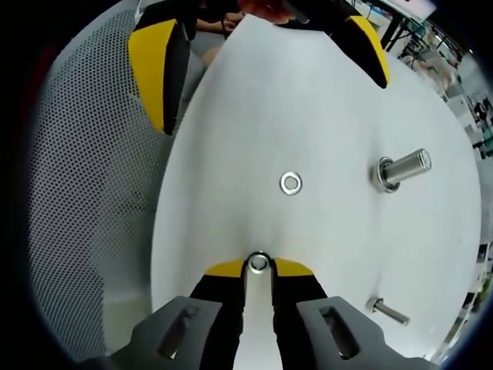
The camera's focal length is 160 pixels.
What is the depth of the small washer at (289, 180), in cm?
13.9
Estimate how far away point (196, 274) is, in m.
0.122
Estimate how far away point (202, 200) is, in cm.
13.4
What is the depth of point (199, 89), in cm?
15.8
